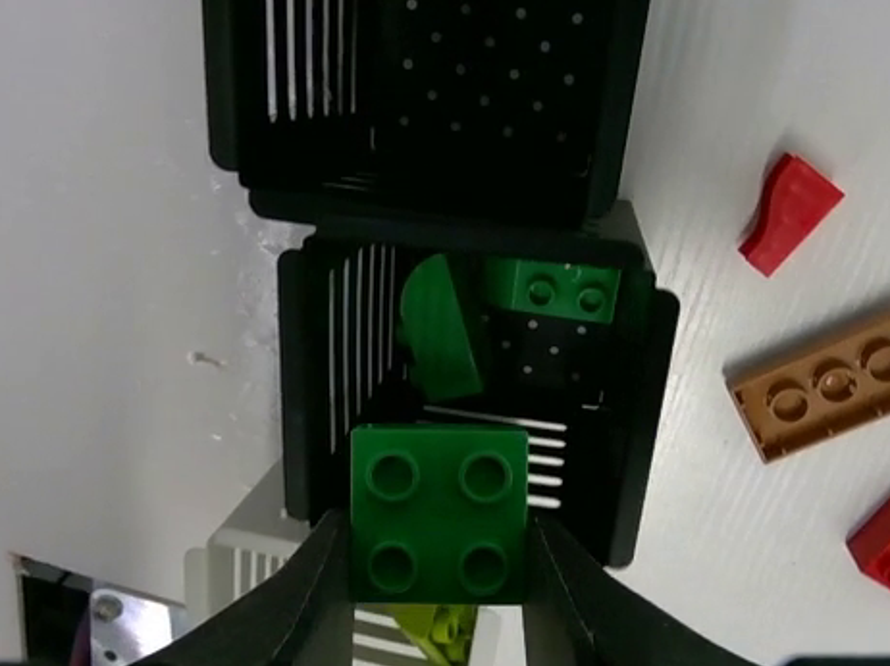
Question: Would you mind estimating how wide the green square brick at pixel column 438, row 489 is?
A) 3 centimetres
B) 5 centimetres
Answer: A)

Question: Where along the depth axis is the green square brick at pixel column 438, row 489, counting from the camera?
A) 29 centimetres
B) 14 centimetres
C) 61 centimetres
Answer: B)

